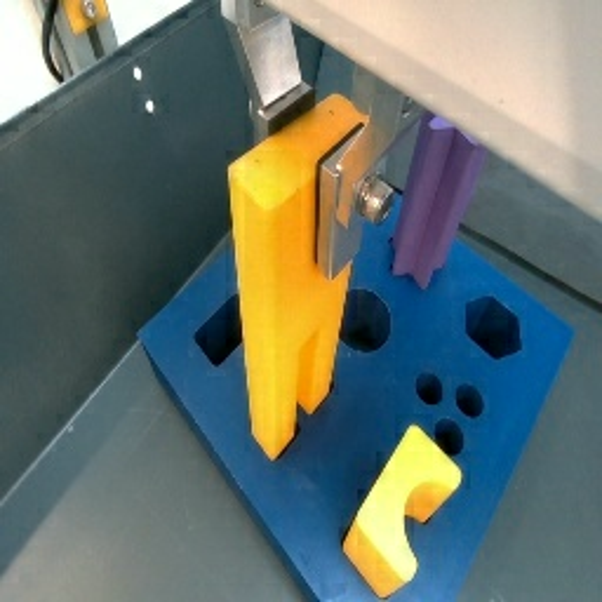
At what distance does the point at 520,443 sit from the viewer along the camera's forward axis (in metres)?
0.23

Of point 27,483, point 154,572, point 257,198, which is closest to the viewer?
point 257,198

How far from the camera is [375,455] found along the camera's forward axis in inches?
8.88

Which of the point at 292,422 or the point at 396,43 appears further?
the point at 292,422

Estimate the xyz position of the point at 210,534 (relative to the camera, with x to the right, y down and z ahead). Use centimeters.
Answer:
(-5.7, 11.9, 24.8)

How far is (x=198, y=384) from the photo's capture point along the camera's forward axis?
0.25m

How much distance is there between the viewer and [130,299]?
306mm

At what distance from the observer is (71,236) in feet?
0.85

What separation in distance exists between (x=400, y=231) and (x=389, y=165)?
0.16 meters

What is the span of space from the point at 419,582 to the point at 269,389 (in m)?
0.11

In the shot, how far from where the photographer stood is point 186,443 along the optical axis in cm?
27.6

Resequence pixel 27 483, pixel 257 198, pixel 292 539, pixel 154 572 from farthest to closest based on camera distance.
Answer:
pixel 27 483 > pixel 154 572 > pixel 292 539 > pixel 257 198

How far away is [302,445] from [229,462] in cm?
4.5

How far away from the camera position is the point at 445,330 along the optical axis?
0.27 meters

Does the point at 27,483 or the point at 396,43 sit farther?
the point at 27,483

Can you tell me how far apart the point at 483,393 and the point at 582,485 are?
10.4 centimetres

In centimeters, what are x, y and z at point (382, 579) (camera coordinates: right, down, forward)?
(4.1, 9.8, 17.1)

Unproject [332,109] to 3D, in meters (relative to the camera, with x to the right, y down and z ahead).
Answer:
(0.014, -0.051, 0.129)

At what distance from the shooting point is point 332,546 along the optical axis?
0.20m

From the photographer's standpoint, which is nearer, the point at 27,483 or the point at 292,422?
the point at 292,422

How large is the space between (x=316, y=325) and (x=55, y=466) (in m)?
0.22

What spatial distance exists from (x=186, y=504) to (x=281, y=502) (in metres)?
0.08

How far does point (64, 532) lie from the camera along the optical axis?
247 millimetres
